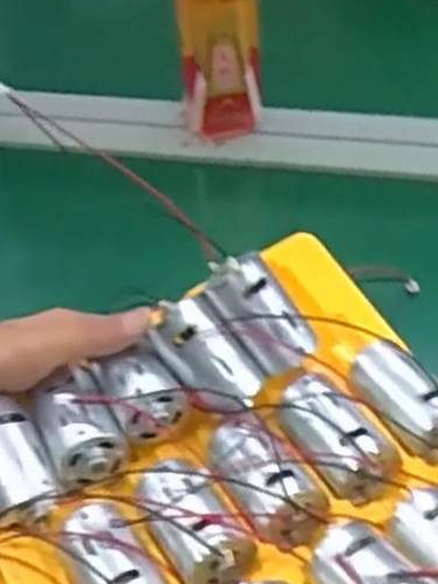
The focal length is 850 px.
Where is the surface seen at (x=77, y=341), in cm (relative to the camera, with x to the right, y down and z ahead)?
(-6.9, 2.4, 41.7)

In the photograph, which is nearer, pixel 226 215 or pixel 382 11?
pixel 226 215

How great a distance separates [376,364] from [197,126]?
41.2 cm

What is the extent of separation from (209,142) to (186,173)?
0.138 feet

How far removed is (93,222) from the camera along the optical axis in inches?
33.29

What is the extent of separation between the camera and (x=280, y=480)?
38.4cm

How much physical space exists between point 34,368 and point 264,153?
1.301ft

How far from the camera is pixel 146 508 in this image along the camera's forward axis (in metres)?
0.373

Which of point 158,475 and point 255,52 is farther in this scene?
point 255,52

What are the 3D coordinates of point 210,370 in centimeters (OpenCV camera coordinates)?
(-0.4, 3.8, 41.0)

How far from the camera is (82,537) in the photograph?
1.234 feet

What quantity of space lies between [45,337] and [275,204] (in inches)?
14.65

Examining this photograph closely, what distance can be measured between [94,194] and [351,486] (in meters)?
0.496

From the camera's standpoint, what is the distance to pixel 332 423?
39.4 cm

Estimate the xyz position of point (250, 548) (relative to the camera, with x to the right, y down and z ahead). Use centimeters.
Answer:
(1.4, 11.5, 37.7)

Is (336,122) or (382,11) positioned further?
(382,11)

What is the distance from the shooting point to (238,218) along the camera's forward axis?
0.755m

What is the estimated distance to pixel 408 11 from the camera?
3.152ft

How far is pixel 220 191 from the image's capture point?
0.752m

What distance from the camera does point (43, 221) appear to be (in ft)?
2.861

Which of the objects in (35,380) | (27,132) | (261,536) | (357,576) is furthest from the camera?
(27,132)

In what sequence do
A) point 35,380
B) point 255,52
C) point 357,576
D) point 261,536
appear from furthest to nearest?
point 255,52, point 35,380, point 261,536, point 357,576

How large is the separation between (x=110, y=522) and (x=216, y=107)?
1.522 ft
